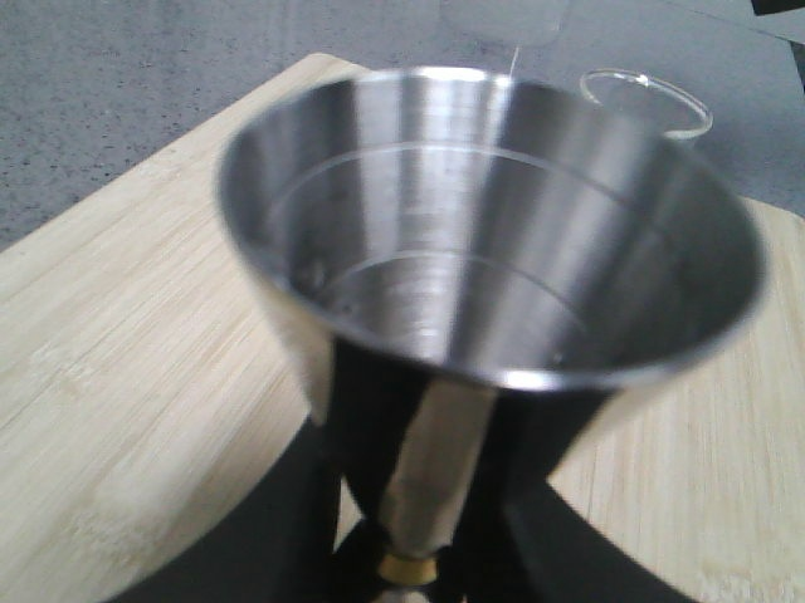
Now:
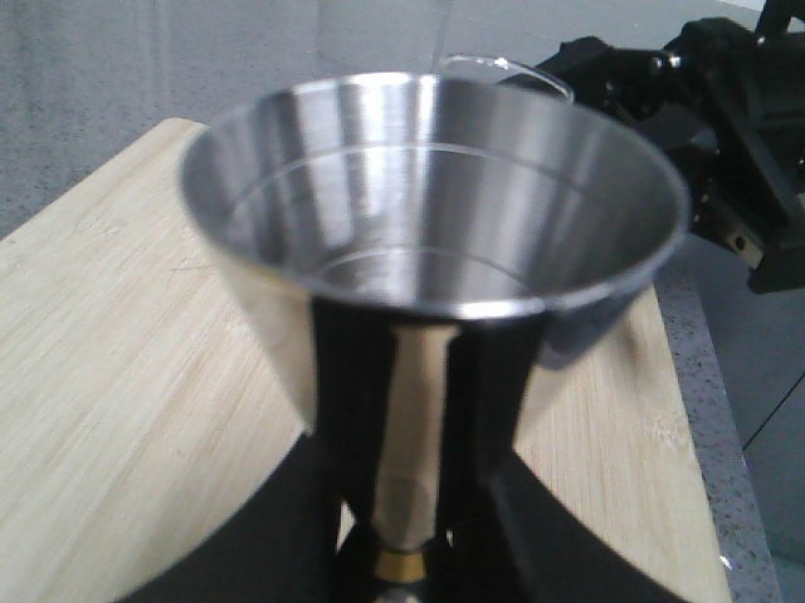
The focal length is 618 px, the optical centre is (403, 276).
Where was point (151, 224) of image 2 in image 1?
hidden
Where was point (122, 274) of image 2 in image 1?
hidden
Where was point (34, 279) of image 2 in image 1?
[192, 188]
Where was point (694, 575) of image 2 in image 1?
out of view
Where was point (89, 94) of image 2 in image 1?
[237, 26]
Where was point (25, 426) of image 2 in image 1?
[185, 322]
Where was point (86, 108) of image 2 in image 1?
[233, 38]
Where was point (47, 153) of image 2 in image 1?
[198, 77]
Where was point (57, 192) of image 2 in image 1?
[207, 114]
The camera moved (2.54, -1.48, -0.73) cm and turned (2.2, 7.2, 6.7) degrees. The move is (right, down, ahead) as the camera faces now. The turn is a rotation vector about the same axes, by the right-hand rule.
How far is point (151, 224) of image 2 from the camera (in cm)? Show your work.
Same point in image 1: hidden, so can't triangulate
Depth by eye ≈ 27.7 cm
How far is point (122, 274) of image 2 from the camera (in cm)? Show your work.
Same point in image 1: hidden, so can't triangulate
Depth by eye ≈ 24.8 cm
